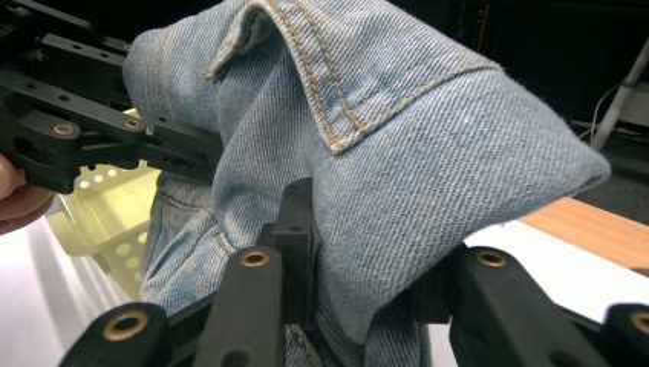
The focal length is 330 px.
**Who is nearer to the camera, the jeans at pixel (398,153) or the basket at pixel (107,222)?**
jeans

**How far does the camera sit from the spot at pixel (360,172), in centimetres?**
7.2

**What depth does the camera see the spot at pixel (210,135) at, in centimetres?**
13.9

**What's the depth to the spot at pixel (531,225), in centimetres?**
34.3

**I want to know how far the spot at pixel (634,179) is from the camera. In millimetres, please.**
1383

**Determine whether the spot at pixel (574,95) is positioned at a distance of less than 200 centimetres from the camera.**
Yes

